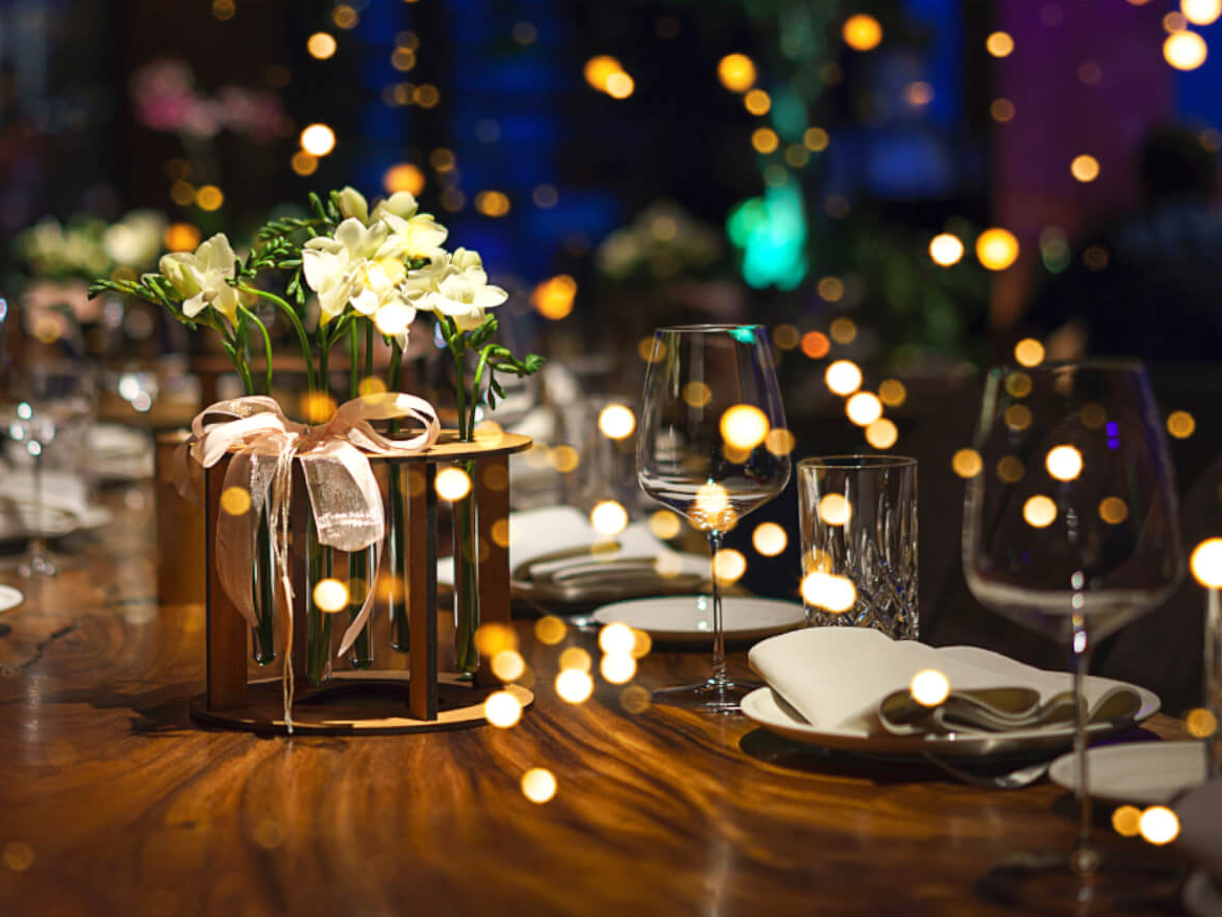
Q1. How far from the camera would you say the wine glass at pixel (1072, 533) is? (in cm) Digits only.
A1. 106.7

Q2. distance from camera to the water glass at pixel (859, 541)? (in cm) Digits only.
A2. 135.2

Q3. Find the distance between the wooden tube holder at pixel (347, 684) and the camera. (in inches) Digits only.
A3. 53.4

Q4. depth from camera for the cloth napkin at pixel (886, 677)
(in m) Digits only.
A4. 1.210

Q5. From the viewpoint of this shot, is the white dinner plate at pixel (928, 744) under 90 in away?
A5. Yep.

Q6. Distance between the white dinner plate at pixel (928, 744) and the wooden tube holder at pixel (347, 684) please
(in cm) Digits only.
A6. 34.9

